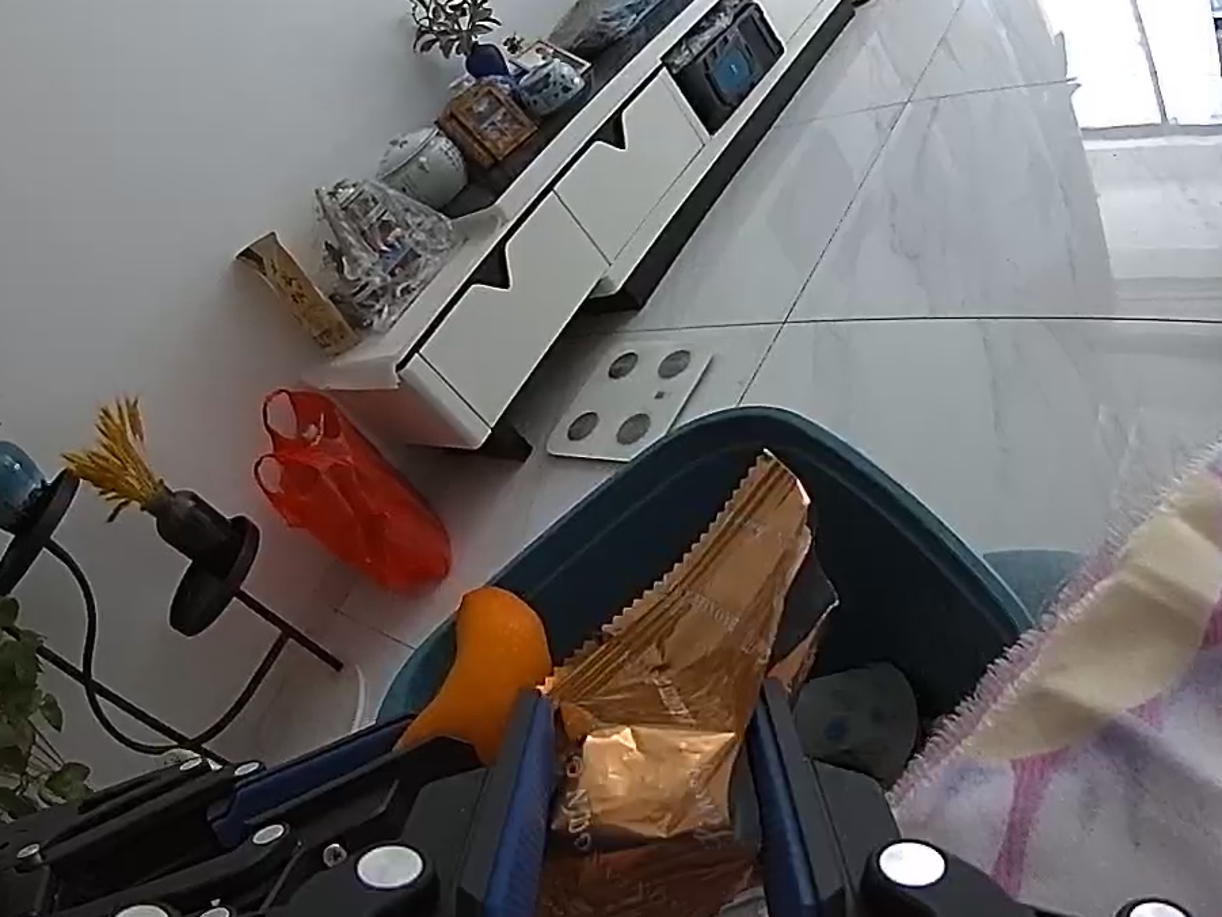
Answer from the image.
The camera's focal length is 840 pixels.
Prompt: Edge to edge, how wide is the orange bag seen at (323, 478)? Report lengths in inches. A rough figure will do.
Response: approximately 7 in

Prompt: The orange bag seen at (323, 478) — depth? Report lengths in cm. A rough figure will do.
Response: approximately 130 cm

